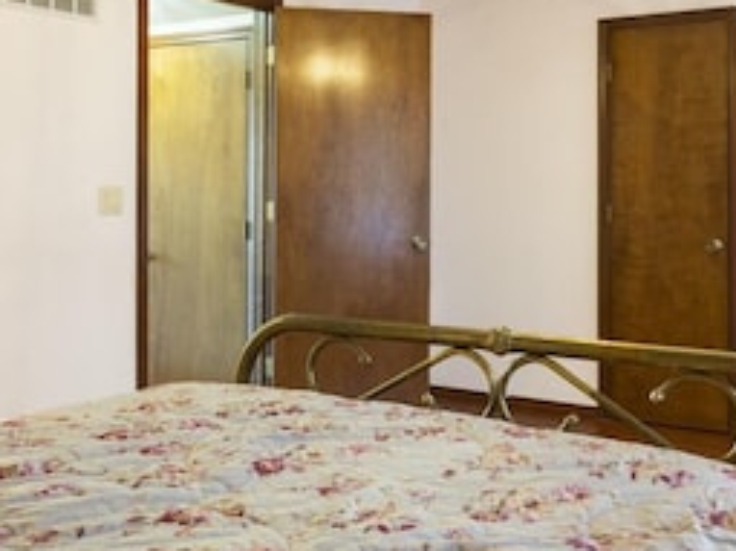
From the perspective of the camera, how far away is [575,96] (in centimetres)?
490

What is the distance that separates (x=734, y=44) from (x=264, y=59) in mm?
2278

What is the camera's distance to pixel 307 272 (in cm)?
450

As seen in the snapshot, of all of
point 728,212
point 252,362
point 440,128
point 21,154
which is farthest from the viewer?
point 440,128

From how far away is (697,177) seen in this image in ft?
15.0

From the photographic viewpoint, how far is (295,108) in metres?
4.45

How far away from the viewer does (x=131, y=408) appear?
2.05m

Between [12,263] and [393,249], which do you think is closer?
[12,263]

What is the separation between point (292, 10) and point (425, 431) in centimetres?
307

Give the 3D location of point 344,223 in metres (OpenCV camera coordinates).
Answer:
(-0.11, -0.26, 4.59)

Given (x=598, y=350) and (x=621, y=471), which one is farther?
(x=598, y=350)

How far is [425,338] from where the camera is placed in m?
2.14

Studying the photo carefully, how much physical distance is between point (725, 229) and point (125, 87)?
2.87m

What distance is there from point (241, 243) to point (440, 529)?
3.65m

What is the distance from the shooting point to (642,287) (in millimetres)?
4784

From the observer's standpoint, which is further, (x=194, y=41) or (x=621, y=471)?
(x=194, y=41)

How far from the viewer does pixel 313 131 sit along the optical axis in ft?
14.7

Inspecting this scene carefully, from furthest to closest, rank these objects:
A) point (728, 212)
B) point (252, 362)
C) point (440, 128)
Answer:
1. point (440, 128)
2. point (728, 212)
3. point (252, 362)

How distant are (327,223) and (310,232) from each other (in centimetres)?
10

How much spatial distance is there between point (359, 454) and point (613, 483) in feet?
1.44

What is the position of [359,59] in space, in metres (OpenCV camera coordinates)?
(-0.04, -1.07, 4.54)

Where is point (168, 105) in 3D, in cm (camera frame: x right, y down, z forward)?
(-109, -94, 514)

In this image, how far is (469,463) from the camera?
5.30 ft
